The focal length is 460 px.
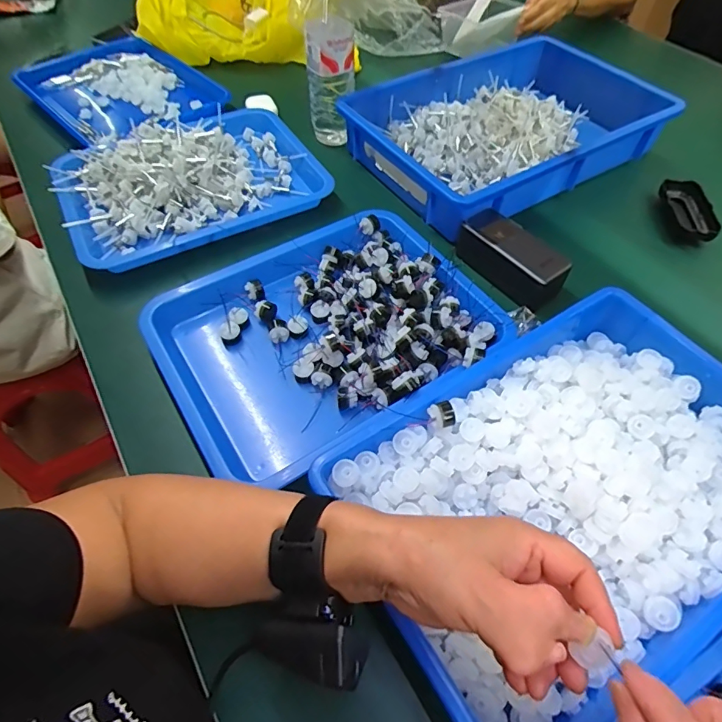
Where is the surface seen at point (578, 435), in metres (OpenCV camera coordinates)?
(0.181, 0.062, 0.385)

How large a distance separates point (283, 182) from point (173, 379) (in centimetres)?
35.7

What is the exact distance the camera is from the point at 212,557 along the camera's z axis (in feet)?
0.945

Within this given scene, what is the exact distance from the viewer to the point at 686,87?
0.908 meters

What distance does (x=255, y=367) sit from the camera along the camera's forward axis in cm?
49.7

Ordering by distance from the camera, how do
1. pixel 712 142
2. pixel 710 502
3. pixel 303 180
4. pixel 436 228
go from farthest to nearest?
pixel 712 142
pixel 303 180
pixel 436 228
pixel 710 502

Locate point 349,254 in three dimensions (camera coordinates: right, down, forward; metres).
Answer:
(-0.014, -0.130, 0.564)

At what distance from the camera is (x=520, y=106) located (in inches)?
28.00

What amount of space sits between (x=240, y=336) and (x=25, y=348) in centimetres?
48.5

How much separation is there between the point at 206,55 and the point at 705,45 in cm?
126.5

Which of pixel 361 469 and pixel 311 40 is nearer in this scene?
pixel 361 469

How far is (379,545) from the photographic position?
0.257 metres

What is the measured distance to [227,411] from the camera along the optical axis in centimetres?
46.7

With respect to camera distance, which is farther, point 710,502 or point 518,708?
point 710,502

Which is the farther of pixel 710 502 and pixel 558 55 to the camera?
pixel 558 55

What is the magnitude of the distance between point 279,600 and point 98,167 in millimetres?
589

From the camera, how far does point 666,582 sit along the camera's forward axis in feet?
1.059

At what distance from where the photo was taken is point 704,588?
12.61 inches

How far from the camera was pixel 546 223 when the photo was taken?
0.630 metres

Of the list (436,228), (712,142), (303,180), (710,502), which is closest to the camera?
(710,502)

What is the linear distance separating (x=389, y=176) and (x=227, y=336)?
33.3cm

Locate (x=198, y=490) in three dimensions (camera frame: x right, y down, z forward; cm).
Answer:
(-11.3, 9.0, 32.1)

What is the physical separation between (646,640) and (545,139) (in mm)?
641
